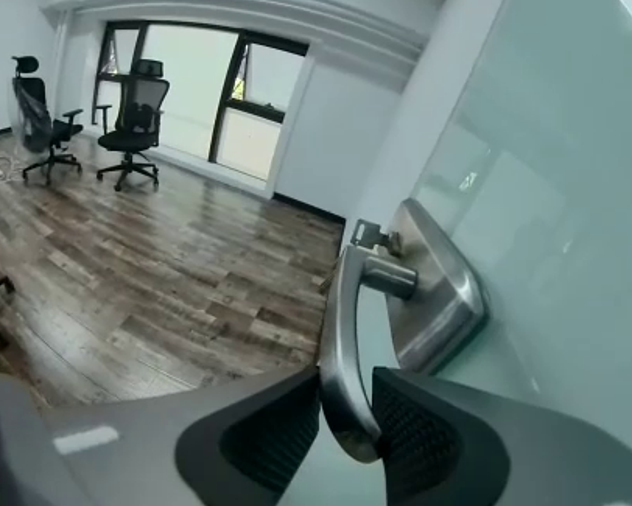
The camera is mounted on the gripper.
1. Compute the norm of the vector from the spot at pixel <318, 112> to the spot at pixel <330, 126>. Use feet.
0.6 feet
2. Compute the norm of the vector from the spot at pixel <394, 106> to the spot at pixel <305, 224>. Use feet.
4.6 feet
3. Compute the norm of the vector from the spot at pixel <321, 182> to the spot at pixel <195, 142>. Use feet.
5.3 feet
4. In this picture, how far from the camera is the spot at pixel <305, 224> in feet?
7.5 feet
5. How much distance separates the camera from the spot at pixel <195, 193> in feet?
6.9 feet
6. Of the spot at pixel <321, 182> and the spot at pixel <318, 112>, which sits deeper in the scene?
The spot at pixel <321, 182>
